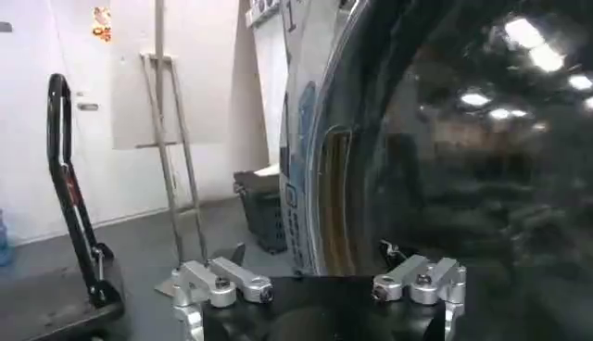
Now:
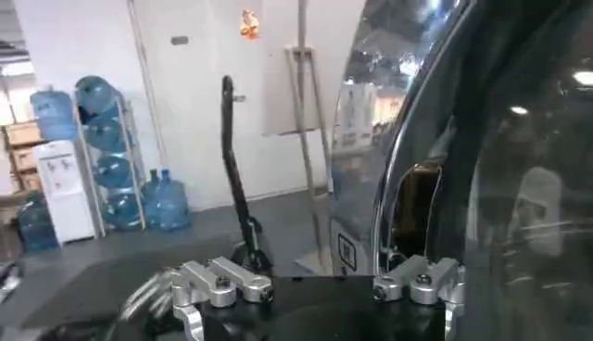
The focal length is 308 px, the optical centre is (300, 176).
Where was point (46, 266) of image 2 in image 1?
out of view
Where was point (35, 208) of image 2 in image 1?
out of view
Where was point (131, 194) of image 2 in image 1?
out of view
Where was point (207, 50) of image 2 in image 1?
[41, 44]
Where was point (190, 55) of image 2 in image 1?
[14, 45]
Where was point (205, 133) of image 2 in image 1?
[36, 145]
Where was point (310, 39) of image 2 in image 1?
[170, 49]
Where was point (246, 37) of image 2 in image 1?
[100, 38]
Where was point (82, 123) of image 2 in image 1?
out of view
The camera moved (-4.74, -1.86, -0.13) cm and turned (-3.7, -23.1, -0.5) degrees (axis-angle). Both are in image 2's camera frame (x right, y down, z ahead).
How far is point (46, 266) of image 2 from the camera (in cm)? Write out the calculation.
Same point in image 1: out of view, so can't triangulate
Depth by eye ≈ 224.7 cm
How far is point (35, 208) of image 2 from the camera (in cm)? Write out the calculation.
Same point in image 1: out of view, so can't triangulate
Depth by eye ≈ 264.9 cm
